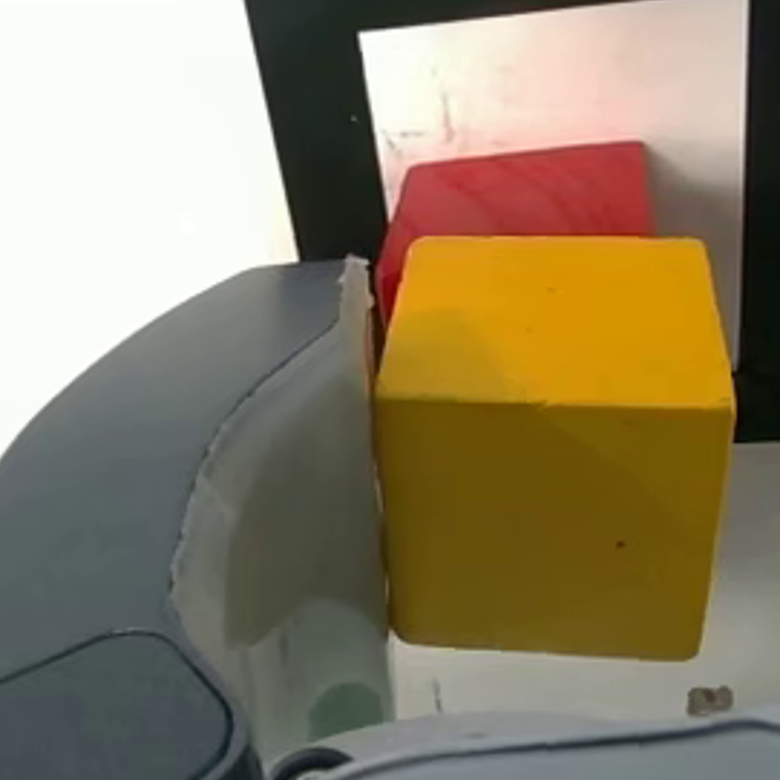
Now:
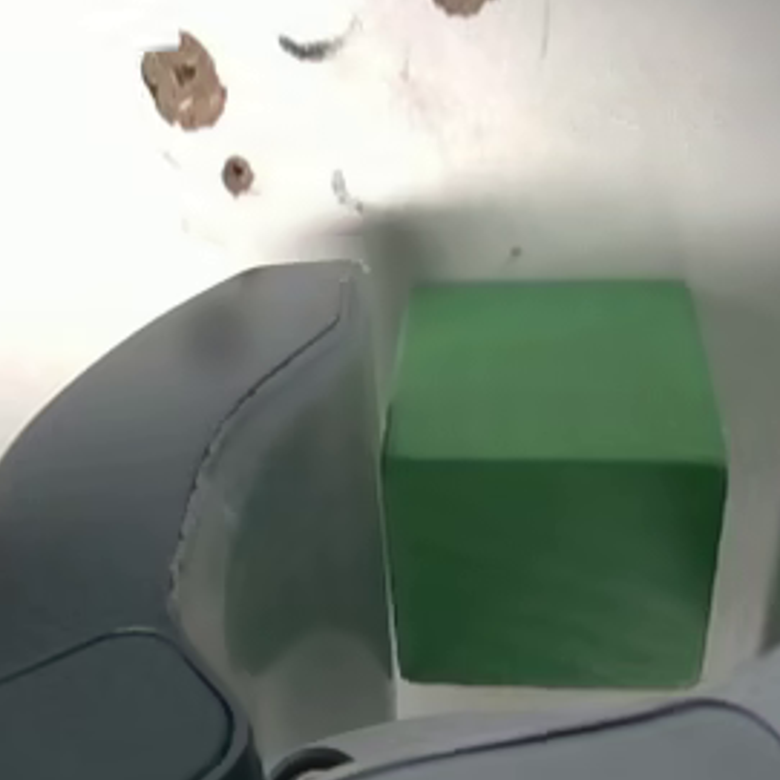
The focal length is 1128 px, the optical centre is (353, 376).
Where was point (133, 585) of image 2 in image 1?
on the gripper
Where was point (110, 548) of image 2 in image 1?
on the gripper
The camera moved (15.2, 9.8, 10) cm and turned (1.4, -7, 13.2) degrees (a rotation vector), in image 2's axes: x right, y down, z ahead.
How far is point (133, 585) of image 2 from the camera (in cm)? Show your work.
Match in image 1: it moves with the camera, so can't triangulate
Estimated depth ≈ 7.9 cm
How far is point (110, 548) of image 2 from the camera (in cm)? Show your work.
Match in image 1: it moves with the camera, so can't triangulate
Estimated depth ≈ 8.2 cm
